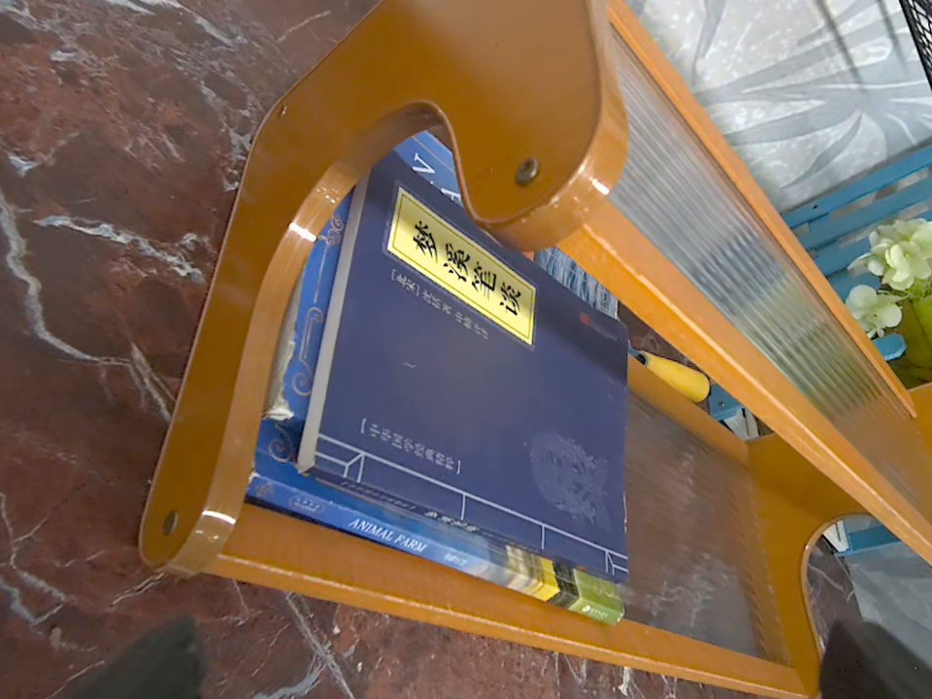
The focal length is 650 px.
Q: What is the fingertip distance to the dark blue book at (472,397)?
A: ~17.6 centimeters.
Q: my fingertips and the yellow label at (427,244), less than 8 centimeters apart?
A: Nope.
Q: Report the horizontal and vertical correction that brings the gripper in line with the bookshelf.
A: Left by 0.3 centimeters, up by 6.1 centimeters.
